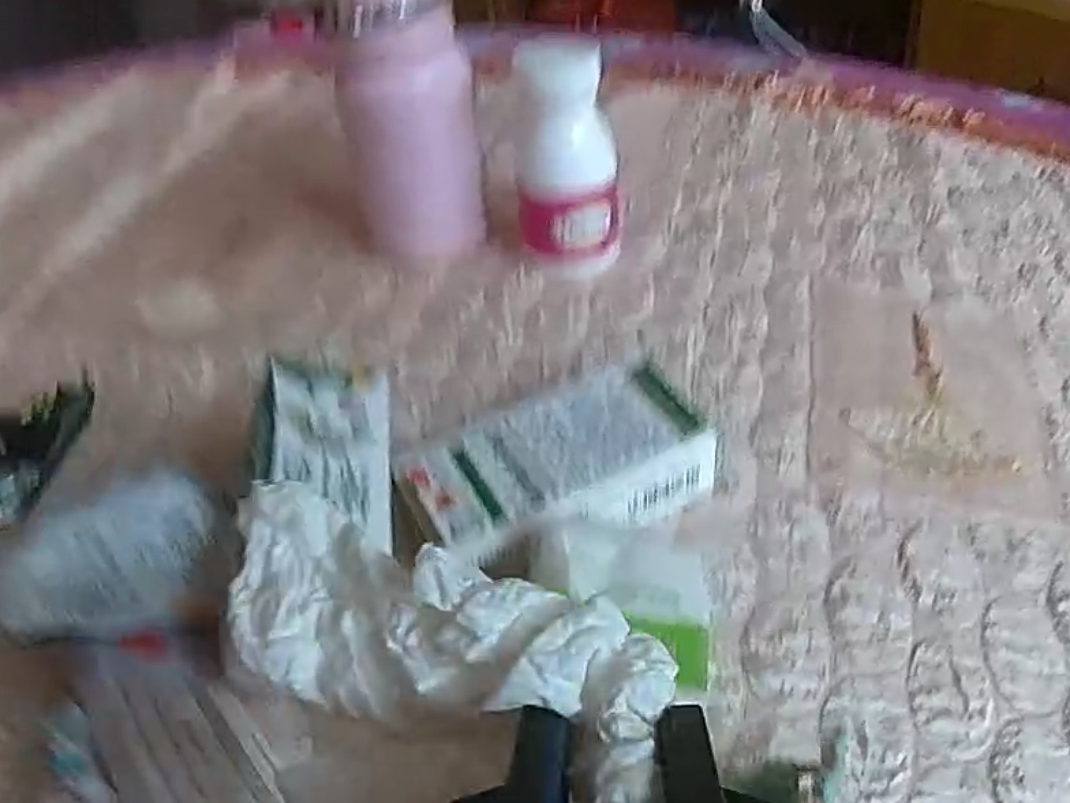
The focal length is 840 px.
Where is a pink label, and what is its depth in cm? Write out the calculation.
Pixel: (576, 227)
Edge pixels: (520, 232), (619, 214)
Apparent size = sqrt((619 - 520)^2 + (232 - 214)^2) = 101 px
Real size ≈ 4.8 cm
Distance from the camera = focal length * real size / apparent size = 840 * 4.8 / 101 = 39.9 cm
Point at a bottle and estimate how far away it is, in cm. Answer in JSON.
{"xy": [569, 153], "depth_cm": 35.6}
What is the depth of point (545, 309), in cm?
38.1
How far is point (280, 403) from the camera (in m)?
0.27
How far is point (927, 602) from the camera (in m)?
0.27
